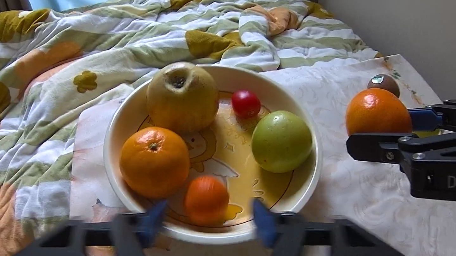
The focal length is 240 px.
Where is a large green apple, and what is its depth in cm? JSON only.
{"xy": [182, 92], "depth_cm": 19.7}
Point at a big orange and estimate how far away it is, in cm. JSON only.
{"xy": [154, 159], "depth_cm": 16.8}
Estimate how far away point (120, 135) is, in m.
0.212
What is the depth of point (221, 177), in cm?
21.1
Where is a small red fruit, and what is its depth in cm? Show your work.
Position in the image: (245, 102)
Edges: (232, 107), (259, 100)
Apparent size = √((259 − 232)² + (107 − 100)²) = 28 px
Actual size ≈ 3.0 cm
Distance from the camera = focal length × actual size ÷ apparent size = 240 × 3.0 ÷ 28 = 25.7 cm
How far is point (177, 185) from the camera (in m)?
0.179
